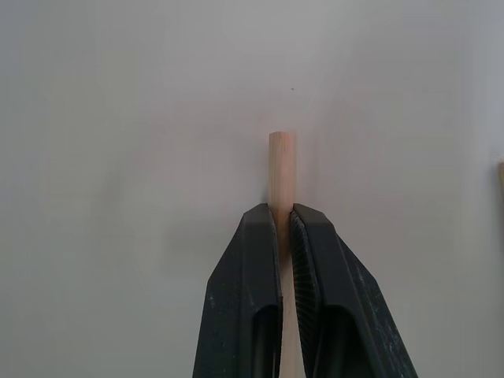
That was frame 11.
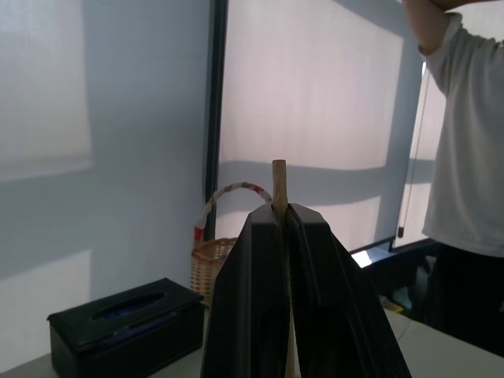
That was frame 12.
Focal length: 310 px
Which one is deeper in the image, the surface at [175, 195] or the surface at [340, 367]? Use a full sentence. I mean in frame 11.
Looking at the surface at [340, 367] and the surface at [175, 195], the one further back is the surface at [175, 195].
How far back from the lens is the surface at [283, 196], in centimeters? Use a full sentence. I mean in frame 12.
Relative to the camera, the surface at [283, 196] sits at a depth of 9.6 cm.
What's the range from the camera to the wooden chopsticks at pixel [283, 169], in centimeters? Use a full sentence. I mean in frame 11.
The range from the camera to the wooden chopsticks at pixel [283, 169] is 9.7 cm.
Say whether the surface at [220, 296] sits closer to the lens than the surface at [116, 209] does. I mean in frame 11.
Yes
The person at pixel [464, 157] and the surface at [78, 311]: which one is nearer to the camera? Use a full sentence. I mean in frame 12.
Of the person at pixel [464, 157] and the surface at [78, 311], nearest the camera position is the surface at [78, 311].
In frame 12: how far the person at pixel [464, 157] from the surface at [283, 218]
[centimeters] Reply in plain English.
Straight-line distance, the person at pixel [464, 157] to the surface at [283, 218]: 95.1 cm.
